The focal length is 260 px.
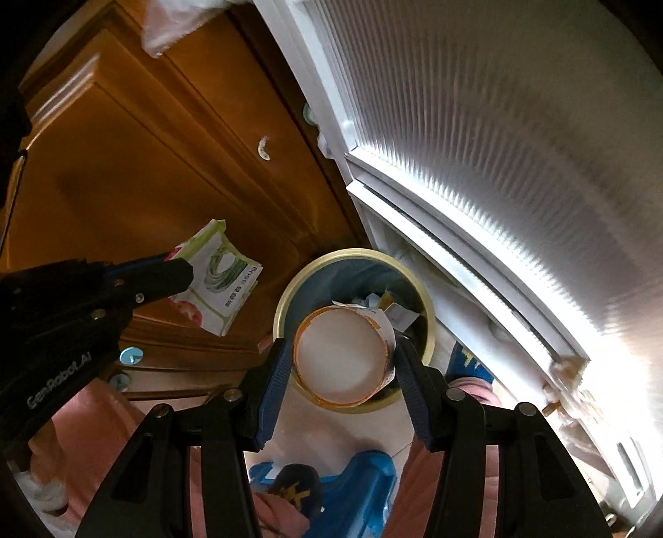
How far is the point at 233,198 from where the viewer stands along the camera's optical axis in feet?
0.871

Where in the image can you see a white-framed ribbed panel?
[497,145]

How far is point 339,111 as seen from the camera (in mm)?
198

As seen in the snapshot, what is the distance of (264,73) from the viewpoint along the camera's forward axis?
6.92 inches

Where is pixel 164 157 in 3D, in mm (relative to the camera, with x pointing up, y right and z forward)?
(112, -157, 166)

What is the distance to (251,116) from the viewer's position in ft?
0.674

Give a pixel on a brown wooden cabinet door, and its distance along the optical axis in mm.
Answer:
(145, 165), 155 mm

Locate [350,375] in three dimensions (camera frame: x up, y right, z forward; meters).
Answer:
(-0.041, 0.004, 0.108)

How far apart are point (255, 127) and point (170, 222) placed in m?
0.132

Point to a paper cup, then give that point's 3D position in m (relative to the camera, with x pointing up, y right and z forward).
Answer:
(341, 360), at (-0.035, 0.000, 0.112)

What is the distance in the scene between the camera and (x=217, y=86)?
155 millimetres

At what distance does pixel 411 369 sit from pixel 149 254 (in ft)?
0.889

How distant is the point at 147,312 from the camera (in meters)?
0.246

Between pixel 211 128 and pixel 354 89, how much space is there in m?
0.134

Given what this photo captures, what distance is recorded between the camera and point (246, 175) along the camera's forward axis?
0.257 meters

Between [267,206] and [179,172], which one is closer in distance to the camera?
[179,172]

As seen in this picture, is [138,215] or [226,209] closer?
[138,215]

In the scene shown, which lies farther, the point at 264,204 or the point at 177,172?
the point at 264,204

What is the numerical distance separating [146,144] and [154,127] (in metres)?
0.016

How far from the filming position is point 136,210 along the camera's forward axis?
175 millimetres

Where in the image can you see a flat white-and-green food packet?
[219,282]
